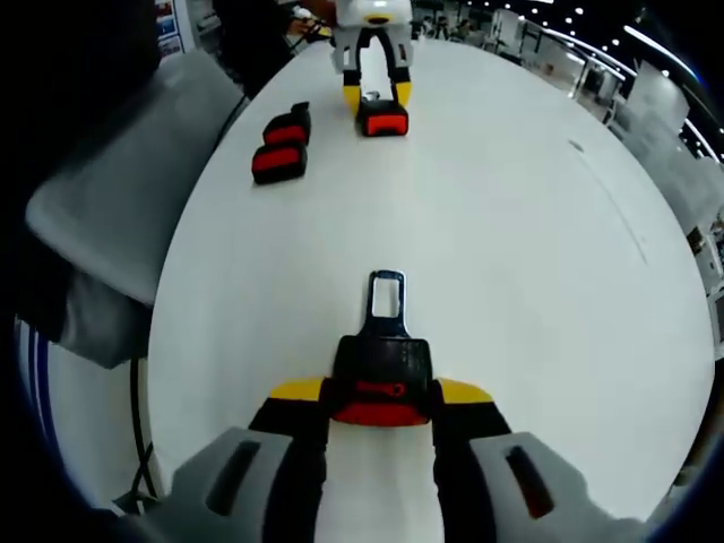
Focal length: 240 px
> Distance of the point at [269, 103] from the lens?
approx. 325 millimetres
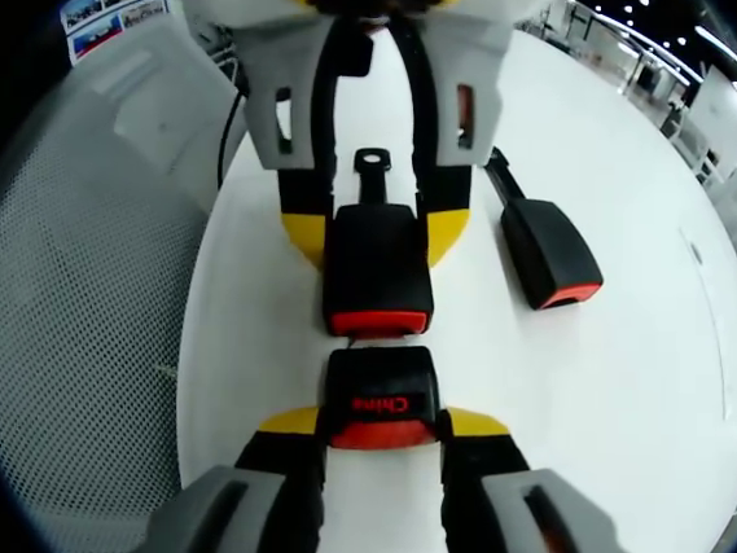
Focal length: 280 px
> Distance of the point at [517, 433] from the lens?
approx. 114 millimetres
